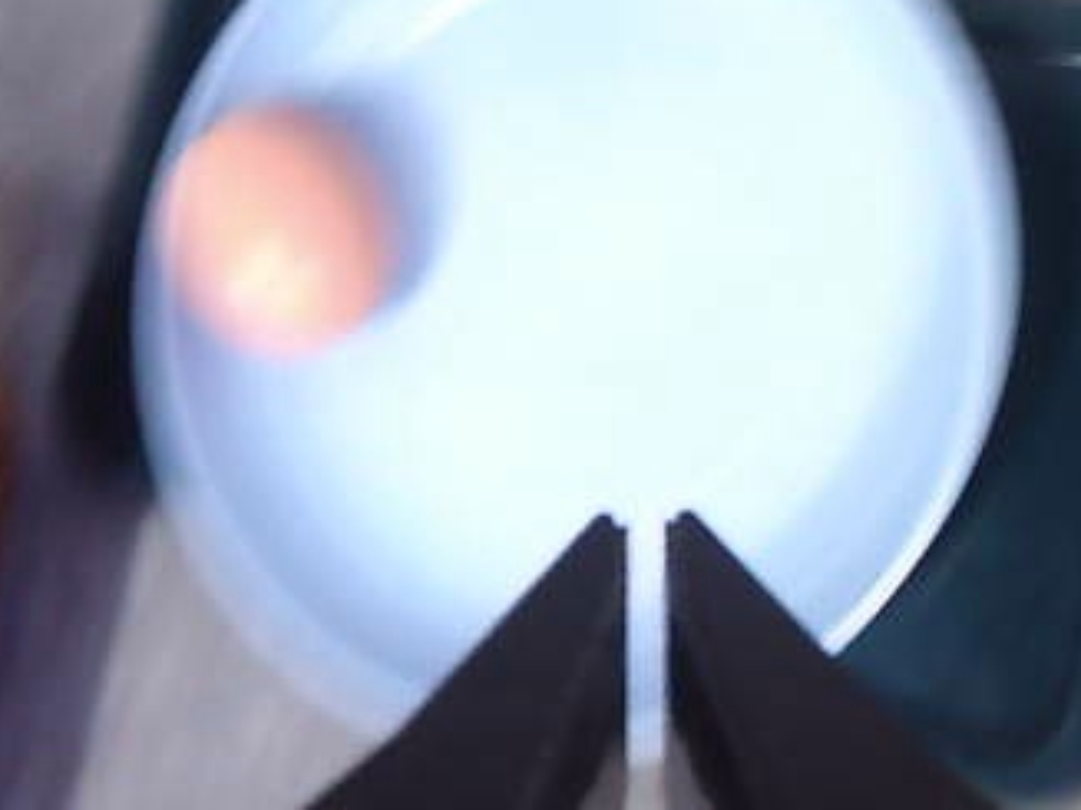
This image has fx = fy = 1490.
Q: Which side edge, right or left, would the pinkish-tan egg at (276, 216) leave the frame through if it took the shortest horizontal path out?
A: Left
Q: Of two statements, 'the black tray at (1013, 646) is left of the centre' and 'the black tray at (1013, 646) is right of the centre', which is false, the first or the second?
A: The first
